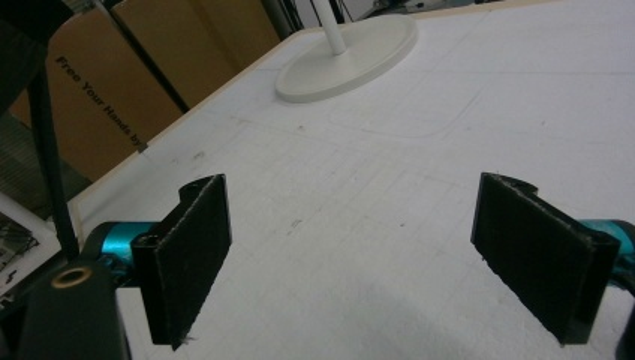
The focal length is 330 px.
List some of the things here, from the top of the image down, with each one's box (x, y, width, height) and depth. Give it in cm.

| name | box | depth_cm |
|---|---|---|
| brown cardboard box | [112, 0, 168, 106] | 187.1 |
| brown cardboard box | [12, 10, 169, 172] | 173.9 |
| white round stand | [276, 15, 142, 89] | 42.1 |

